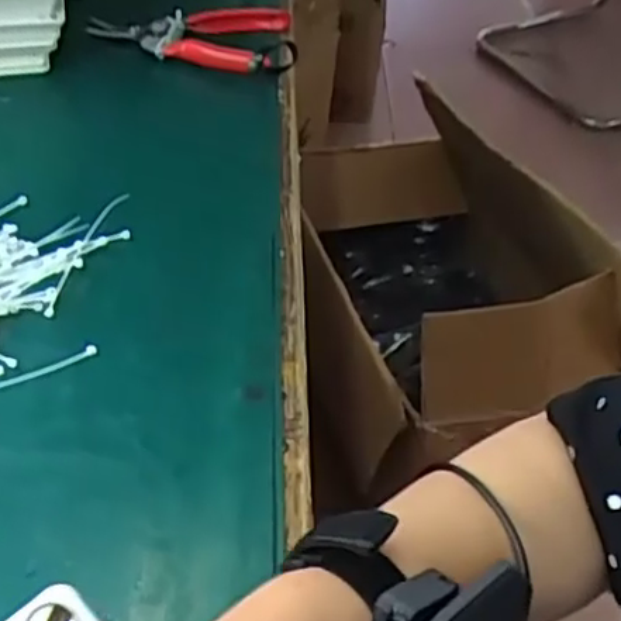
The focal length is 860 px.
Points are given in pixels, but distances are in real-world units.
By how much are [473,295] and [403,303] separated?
0.124m

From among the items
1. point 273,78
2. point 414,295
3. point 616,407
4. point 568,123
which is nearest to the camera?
point 616,407

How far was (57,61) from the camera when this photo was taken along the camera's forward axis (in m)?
0.655

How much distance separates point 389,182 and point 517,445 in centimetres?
105.9

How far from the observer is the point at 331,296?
1110 mm

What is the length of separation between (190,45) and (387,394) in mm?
587

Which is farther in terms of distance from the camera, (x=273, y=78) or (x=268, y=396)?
(x=273, y=78)

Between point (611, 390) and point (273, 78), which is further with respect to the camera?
point (273, 78)

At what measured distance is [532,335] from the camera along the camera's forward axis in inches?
39.11

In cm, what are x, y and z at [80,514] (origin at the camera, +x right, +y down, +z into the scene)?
(-10.5, 9.4, 38.9)

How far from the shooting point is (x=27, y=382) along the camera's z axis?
439 mm

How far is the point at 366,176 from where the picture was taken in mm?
1387

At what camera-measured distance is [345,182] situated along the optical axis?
136.0cm

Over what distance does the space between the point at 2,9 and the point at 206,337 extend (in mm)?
309

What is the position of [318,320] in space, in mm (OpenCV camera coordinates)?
(11, 13, 1084)

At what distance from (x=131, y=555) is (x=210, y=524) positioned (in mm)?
37

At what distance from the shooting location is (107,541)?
37.8 cm

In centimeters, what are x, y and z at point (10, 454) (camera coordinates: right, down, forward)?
(-14.5, 6.9, 41.0)

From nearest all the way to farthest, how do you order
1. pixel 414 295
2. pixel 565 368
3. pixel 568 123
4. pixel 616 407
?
pixel 616 407 < pixel 565 368 < pixel 414 295 < pixel 568 123

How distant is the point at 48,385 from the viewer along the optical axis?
0.440 metres

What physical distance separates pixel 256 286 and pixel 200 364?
67 millimetres

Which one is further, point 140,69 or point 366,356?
point 366,356

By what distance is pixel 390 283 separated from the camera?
1.415m
